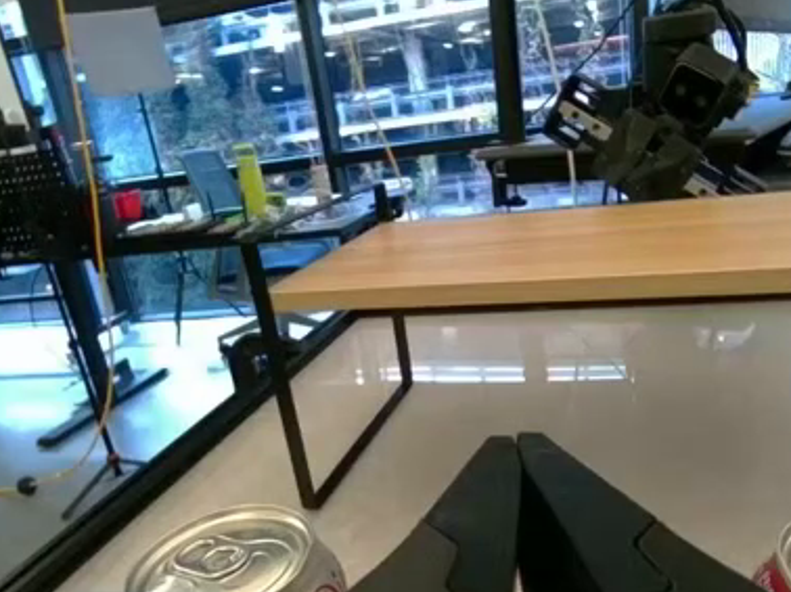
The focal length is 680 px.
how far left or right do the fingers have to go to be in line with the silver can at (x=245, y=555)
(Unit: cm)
It's 6.3 cm to the left.
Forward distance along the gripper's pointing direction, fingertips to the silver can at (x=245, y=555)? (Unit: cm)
6.4 cm along the approach axis.
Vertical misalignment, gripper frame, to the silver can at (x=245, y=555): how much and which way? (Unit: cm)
6.5 cm down relative to the gripper axis.
